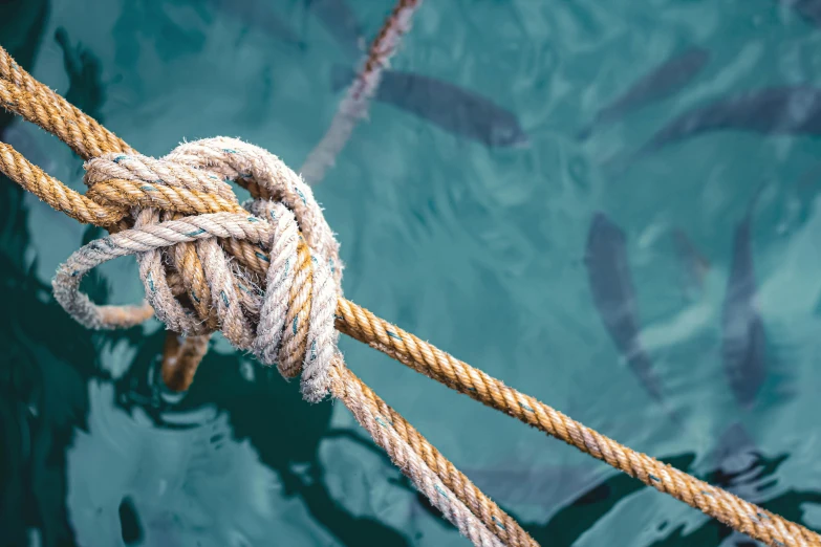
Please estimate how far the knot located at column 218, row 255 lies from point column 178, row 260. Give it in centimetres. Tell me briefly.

Looks like 2.9 cm.

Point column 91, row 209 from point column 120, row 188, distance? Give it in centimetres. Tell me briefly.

Just about 2.7 cm.

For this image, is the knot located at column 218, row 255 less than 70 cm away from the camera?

Yes

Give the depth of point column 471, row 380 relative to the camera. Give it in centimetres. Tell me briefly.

About 58.4 cm.

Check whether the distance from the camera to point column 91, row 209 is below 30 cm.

No

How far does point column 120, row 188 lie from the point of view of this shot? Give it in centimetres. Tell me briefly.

Estimated at 53.4 cm.

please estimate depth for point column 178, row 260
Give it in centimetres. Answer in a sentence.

I'd say 54.0 cm.

